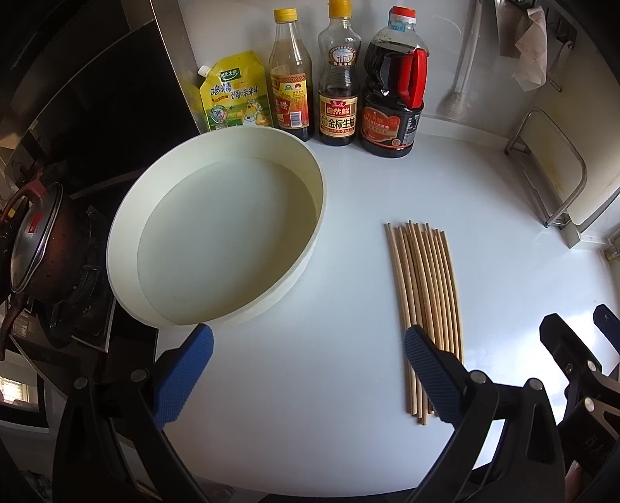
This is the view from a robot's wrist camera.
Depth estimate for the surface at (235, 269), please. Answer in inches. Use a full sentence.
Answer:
From the viewpoint of this photo, the surface at (235, 269) is 10.4 inches away.
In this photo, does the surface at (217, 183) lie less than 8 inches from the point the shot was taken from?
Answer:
Nope.
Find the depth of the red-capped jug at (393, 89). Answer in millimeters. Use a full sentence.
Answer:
The estimated depth of the red-capped jug at (393, 89) from the camera is 267 millimeters.
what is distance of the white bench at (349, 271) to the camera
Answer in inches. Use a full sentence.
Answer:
The estimated depth of the white bench at (349, 271) from the camera is 11.1 inches.
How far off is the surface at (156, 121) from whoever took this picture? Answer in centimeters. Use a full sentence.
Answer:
The surface at (156, 121) has a depth from the camera of 30.4 centimeters.
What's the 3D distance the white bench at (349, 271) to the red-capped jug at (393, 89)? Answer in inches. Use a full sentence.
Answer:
Going straight from the white bench at (349, 271) to the red-capped jug at (393, 89) covers 10.8 inches.
